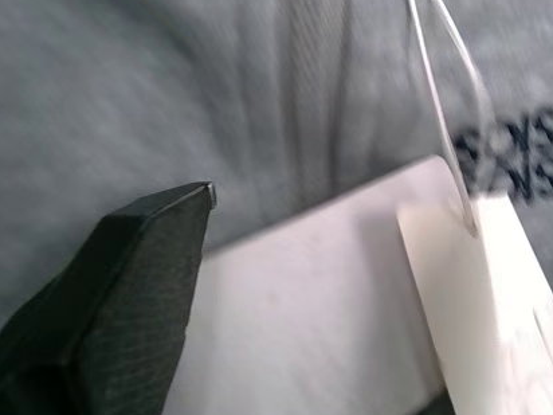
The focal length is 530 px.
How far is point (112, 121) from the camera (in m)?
0.099
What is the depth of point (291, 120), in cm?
11.3
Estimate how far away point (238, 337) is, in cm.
9.5
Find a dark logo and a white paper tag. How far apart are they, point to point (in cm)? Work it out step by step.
Dark logo: pixel (540, 151), depth ≈ 14.0 cm
White paper tag: pixel (530, 408), depth ≈ 10.6 cm
Offset across the image ≈ 5.4 cm
Depth offset = 14.0 − 10.6 = 3.4 cm
Straight-line distance = √(offset across the image² + depth offset²) = √(5.4² + 3.4²) = 6.4 cm
